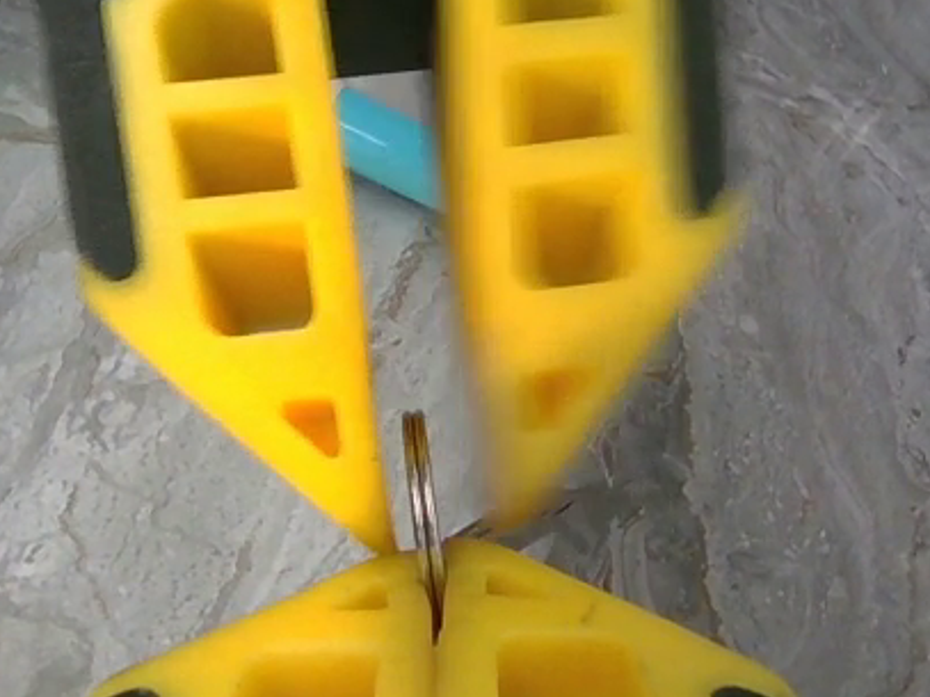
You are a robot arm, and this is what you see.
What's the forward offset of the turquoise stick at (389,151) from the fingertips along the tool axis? 0.31m
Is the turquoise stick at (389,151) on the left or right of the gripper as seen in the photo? left
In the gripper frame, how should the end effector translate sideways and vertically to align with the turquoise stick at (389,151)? 0.02m left, 0.06m down
